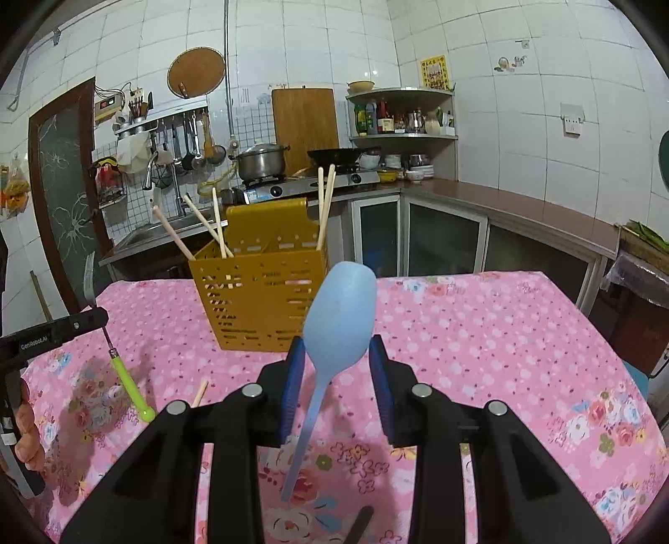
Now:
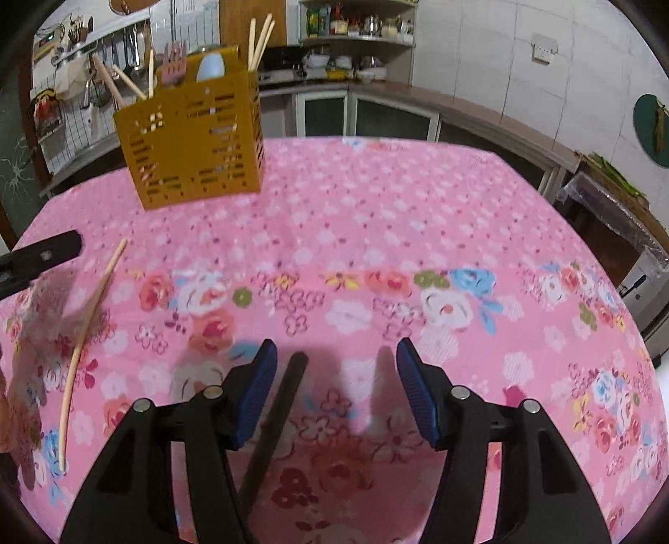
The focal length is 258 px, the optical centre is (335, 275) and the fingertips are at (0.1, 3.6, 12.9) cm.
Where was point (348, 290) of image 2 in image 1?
[407, 460]
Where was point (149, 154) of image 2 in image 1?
[227, 307]
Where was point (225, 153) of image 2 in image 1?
[301, 320]
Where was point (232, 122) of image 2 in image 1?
[306, 295]
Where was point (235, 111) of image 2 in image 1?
[309, 285]
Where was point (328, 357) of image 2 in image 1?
[388, 508]
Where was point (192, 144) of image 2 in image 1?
[269, 308]
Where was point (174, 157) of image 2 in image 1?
[252, 315]
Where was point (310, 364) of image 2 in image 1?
[375, 513]
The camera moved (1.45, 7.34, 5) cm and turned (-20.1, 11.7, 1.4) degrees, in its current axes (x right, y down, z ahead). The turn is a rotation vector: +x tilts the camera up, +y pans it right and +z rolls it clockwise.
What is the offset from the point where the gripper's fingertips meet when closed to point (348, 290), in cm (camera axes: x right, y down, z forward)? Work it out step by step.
Match in image 1: (407, 460)
Lens distortion: too large to triangulate
Estimated depth ≈ 16.6 cm
Right of the camera = (x - centre x) × depth / focal length = (348 - 335) × 16.6 / 258 = 0.8 cm
Down from the camera = (y - centre y) × depth / focal length = (290 - 275) × 16.6 / 258 = 1.0 cm
From the fingertips = (right, down, depth) - fingertips = (0.8, 1.0, 16.6) - (0.1, 3.6, 12.9) = (0.7, -2.6, 3.7) cm
Would closing now pinch that exact spot? no
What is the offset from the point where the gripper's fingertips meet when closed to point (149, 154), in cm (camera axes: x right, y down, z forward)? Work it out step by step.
Match in image 1: (227, 307)
Lens distortion: too large to triangulate
Estimated depth ≈ 19.4 cm
Right of the camera ≈ -19.3 cm
Down from the camera ≈ -12.5 cm
From the fingertips = (right, down, depth) - fingertips = (-19.3, -12.5, 19.4) - (0.1, 3.6, 12.9) = (-19.4, -16.1, 6.5) cm
Would closing now pinch that exact spot? no
